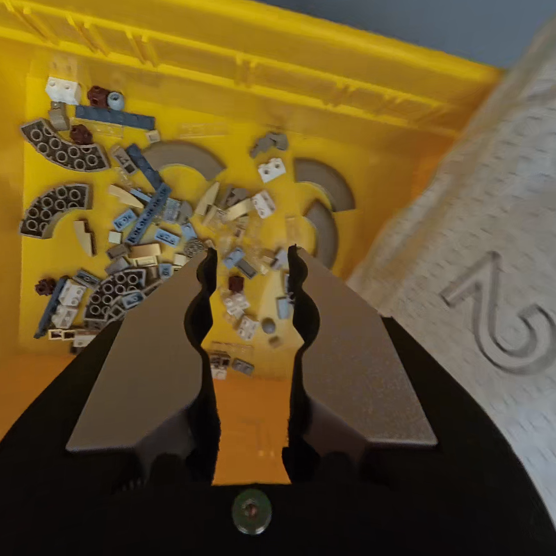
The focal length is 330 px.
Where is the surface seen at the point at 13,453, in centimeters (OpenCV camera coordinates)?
(-5.0, 3.3, 5.8)

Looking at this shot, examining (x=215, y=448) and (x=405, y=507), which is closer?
(x=405, y=507)

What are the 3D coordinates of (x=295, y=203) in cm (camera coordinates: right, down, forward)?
(1.0, -5.1, 23.3)

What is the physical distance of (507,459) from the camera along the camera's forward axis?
6.3 centimetres

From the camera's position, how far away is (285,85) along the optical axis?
16.4 centimetres

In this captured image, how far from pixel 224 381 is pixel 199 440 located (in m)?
0.18

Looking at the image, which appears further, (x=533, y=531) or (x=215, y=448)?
(x=215, y=448)

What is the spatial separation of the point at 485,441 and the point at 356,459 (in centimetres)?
2.5

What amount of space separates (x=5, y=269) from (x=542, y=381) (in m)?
0.27

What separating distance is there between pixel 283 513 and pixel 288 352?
0.682 feet

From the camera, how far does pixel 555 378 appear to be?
0.344ft

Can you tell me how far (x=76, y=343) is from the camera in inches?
8.53

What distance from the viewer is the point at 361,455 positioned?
6.4 cm

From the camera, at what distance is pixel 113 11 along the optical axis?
124 mm

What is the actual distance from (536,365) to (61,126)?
261mm

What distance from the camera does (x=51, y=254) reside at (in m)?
0.21

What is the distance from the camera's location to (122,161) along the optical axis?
0.20 meters

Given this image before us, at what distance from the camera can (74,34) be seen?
143 millimetres

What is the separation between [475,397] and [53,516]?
0.435ft

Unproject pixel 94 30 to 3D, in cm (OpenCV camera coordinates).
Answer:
(-7.9, -10.5, 13.6)
